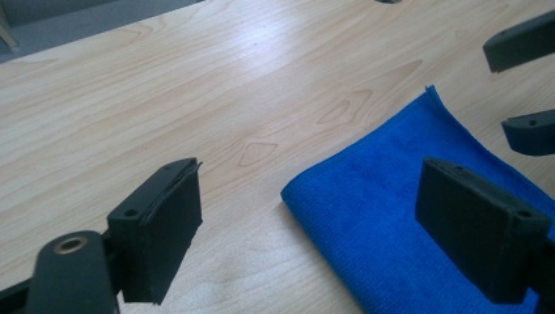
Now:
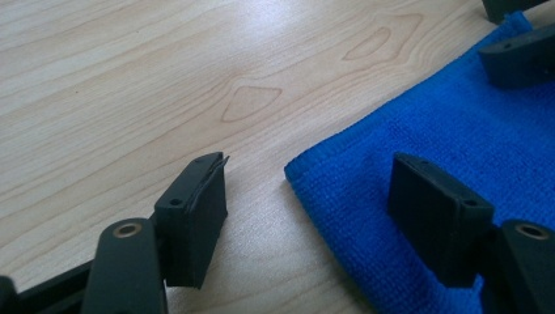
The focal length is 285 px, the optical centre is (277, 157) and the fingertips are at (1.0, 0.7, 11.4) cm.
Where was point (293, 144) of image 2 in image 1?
[285, 179]
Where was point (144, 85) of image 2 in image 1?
[188, 143]
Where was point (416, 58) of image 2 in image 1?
[366, 121]
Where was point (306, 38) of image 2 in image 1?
[293, 109]
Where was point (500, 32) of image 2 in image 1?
[422, 98]
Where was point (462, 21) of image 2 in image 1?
[398, 95]
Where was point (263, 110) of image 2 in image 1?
[265, 158]
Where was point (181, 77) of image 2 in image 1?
[212, 137]
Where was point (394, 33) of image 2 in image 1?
[352, 104]
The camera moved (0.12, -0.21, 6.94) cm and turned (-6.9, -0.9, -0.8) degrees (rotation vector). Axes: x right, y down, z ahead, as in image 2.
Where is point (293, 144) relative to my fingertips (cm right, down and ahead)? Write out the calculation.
Match in image 1: (285, 179)
Lens distortion: small
Without the rotation = (285, 179) rotated by (6.9, 0.9, 0.8) degrees = (289, 145)
Parallax in x = 289 - 293 = -4 px, too small to triangulate
Estimated depth ≈ 12.0 cm
Right of the camera = (x - centre x) × depth / focal length = (293 - 277) × 12.0 / 285 = 0.7 cm
Down from the camera = (y - centre y) × depth / focal length = (144 - 157) × 12.0 / 285 = -0.5 cm
Offset = (right, down, depth) - fingertips = (0.7, -0.5, 12.0) - (1.0, 0.7, 11.4) = (-0.3, -1.2, 0.6) cm
If I closed now, would that point be between the fingertips? maybe
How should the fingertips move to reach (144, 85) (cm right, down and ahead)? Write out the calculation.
Match in image 1: (188, 143)
Lens distortion: small
Without the rotation = (188, 143) rotated by (6.9, 0.9, 0.8) degrees = (192, 107)
Parallax in x = 192 - 144 = 48 px
Pixels from centre = 192 - 277 = -85 px
Depth = (focal length × move right - pixels from centre × move ahead) / parallax = (285 × 0.12 - (-85) × 6.94) / 48 = (34.2 - (-589.9)) / 48 = 624.1 / 48 = 13.0 cm
Right of the camera = (x - centre x) × depth / focal length = (144 - 277) × 13.0 / 285 = -6.1 cm
Down from the camera = (y - centre y) × depth / focal length = (85 - 157) × 13.0 / 285 = -3.3 cm
Offset = (right, down, depth) - fingertips = (-6.1, -3.3, 13.0) - (1.0, 0.7, 11.4) = (-7.1, -4.0, 1.6) cm
If I closed now, would that point be between the fingertips? no
